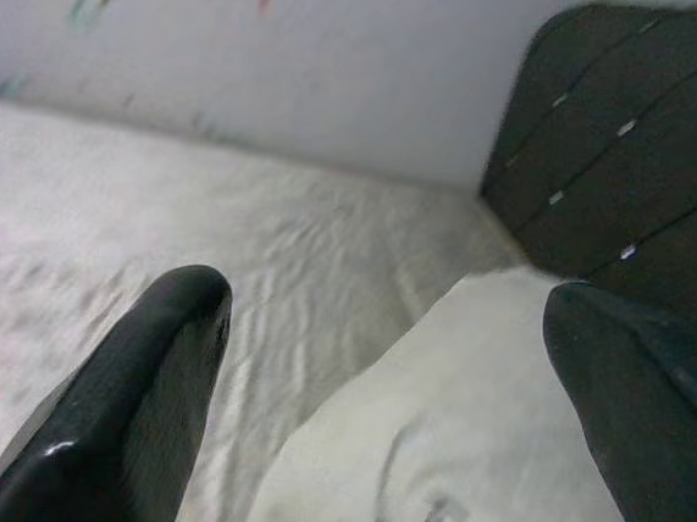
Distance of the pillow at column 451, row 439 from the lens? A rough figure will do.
about 0.42m
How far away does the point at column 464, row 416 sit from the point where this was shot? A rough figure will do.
about 0.44m
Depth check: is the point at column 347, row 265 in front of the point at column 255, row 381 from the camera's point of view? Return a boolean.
false
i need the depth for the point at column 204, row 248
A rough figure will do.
about 0.90m
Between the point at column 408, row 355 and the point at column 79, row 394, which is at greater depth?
the point at column 408, row 355
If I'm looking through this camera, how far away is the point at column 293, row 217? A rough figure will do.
about 1.10m
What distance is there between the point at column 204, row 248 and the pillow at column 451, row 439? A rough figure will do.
about 0.62m
